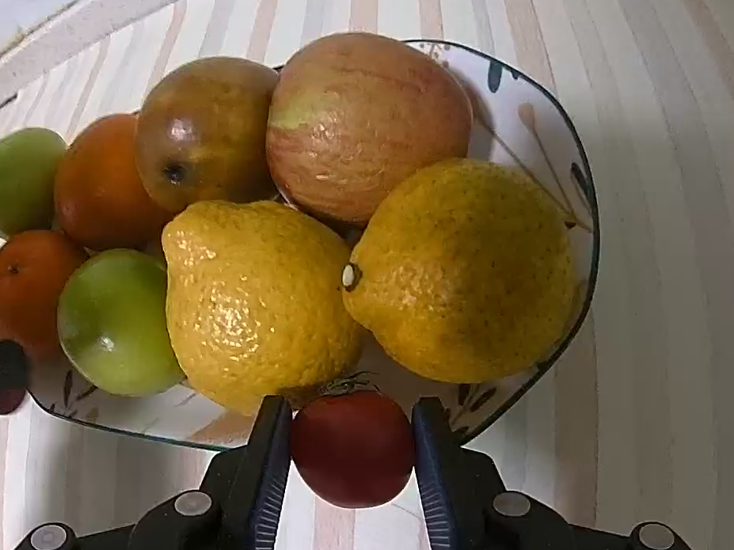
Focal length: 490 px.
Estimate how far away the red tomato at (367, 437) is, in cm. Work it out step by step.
Actual size ≈ 3.0 cm
Opposite edges: (299, 473), (407, 417)
Size in the image = √((407 - 299)² + (473 - 417)²) = 122 px
Distance = focal length · actual size / size in the image = 490 · 3.0 / 122 = 12.0 cm
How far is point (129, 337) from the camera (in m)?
0.153
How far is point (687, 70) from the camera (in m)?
0.161
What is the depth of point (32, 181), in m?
0.197
